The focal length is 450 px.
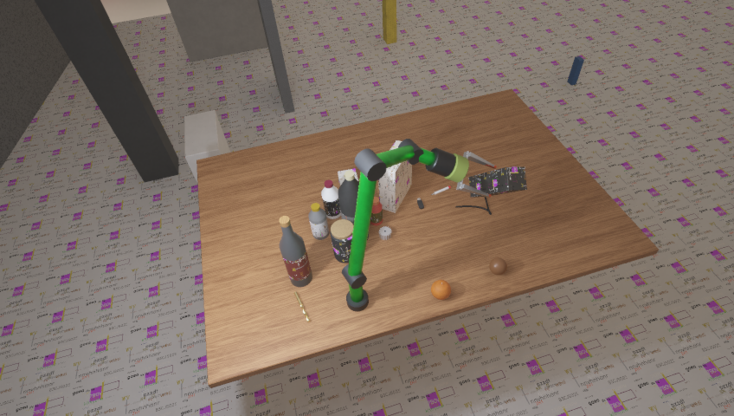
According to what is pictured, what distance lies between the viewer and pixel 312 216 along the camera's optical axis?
4.998 feet

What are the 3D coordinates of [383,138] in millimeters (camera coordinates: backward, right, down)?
(-1959, 70, -306)

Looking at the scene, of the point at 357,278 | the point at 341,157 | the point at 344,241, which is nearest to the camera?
the point at 357,278

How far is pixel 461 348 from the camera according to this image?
7.146ft

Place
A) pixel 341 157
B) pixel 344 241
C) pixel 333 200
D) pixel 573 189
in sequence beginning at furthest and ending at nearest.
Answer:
pixel 341 157 > pixel 573 189 > pixel 333 200 > pixel 344 241

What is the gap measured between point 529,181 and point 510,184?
49.1 centimetres

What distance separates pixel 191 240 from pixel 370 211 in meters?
1.942

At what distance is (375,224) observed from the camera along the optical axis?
5.346 ft

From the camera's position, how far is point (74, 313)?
2430mm

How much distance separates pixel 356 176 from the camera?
5.581 ft

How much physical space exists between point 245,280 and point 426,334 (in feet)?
3.573

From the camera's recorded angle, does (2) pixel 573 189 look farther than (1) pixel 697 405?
No

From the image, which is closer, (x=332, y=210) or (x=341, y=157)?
(x=332, y=210)

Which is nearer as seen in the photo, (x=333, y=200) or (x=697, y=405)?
(x=333, y=200)

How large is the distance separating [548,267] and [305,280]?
800mm

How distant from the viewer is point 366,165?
1.009 m

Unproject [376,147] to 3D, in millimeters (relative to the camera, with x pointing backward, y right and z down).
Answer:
(-1920, 39, -259)

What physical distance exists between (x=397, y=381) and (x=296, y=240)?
3.613 ft

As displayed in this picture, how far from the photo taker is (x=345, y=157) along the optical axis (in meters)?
1.890

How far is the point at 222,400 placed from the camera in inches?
81.71

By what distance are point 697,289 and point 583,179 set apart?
118.4 centimetres

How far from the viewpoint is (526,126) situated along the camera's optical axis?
195.7 centimetres

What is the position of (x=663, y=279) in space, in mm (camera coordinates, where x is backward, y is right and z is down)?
(-2370, 1574, 379)
